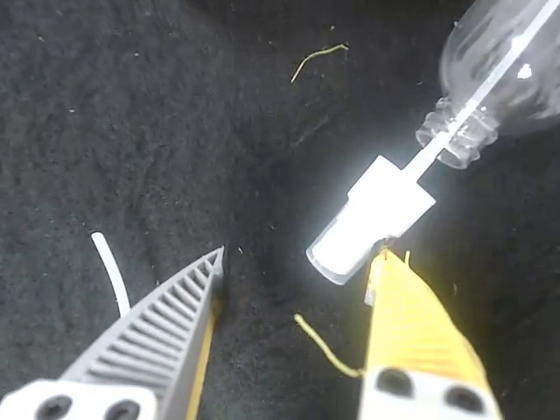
Q1. Give the depth of the loose white tube seen at <109, 272> relative to the camera. In m, please.
A1. 0.149 meters

Q2. What's the distance to the point at <80, 308> from the camera position in m?
A2. 0.150 meters

Q3. Is the point at <160, 133> more than 0.2 meters from where the picture was taken?
A3. No

Q4. distance camera the point at <305, 193>
In m, please.
A4. 0.146 meters

Q5. From the viewpoint of this shot, is the point at <479, 252> under 0.08 meters away?
A5. No

Q6. Distance of the point at <301, 272> from the lens in m?
A6. 0.148 meters

Q7. What's the straight distance from the loose white tube seen at <109, 272> over to the point at <28, 311> in m?
A7. 0.034 meters

